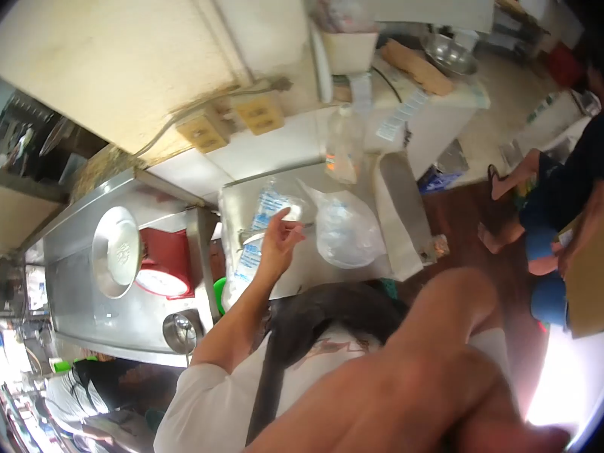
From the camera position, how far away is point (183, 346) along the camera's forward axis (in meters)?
0.72

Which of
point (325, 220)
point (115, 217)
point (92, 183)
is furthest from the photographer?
point (92, 183)

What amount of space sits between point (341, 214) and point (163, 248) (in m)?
0.60

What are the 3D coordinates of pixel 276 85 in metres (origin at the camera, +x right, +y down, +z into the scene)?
(-0.042, -0.248, 0.354)

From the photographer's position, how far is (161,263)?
63.2 cm

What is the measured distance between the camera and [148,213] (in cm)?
83.0

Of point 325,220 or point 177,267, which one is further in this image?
point 177,267

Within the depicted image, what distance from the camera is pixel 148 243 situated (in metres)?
0.60

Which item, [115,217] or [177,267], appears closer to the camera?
[115,217]

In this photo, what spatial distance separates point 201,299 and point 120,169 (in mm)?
530

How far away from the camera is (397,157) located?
74.9 centimetres

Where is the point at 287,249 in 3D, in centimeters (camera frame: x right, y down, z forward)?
(-2.8, 4.5, 45.1)

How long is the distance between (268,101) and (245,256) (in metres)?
0.45

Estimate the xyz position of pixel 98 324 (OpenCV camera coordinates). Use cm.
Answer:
(-118.0, 57.4, 87.2)

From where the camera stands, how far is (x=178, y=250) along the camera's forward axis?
2.406ft

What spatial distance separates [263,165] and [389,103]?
1.388ft

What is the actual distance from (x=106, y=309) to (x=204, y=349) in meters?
0.95

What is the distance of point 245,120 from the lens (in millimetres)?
417

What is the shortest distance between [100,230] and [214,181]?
0.43m

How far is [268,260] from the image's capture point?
0.45m

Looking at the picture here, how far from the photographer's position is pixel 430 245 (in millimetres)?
703

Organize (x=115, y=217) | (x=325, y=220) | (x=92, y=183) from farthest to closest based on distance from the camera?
(x=92, y=183)
(x=115, y=217)
(x=325, y=220)
